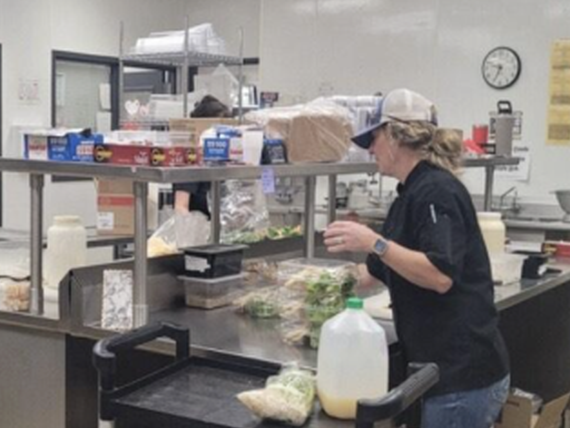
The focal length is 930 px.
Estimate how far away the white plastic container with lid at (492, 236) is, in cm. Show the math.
Endpoints: (487, 211), (500, 254)
Actual size ≈ 17.1 cm
Size in pixels = √((500 - 487)² + (254 - 211)²) = 45 px
Depth = focal length · actual size / size in pixels = 930 · 17.1 / 45 = 353.4 cm
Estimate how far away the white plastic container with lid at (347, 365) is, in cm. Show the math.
Endpoints: (351, 297), (351, 419)
Actual size ≈ 25.4 cm
Size in pixels = 419 - 297 = 122 px
Depth = focal length · actual size / size in pixels = 930 · 25.4 / 122 = 193.6 cm
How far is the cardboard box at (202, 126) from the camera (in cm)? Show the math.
Endpoints: (170, 122), (239, 123)
Actual size ≈ 26.5 cm
Size in pixels = √((239 - 170)² + (123 - 122)²) = 69 px
Depth = focal length · actual size / size in pixels = 930 · 26.5 / 69 = 357.2 cm
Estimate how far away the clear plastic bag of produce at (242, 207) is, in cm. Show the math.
Endpoints: (247, 180), (247, 243)
Actual size ≈ 25.5 cm
Size in pixels = 243 - 180 = 63 px
Depth = focal length · actual size / size in pixels = 930 · 25.5 / 63 = 376.4 cm
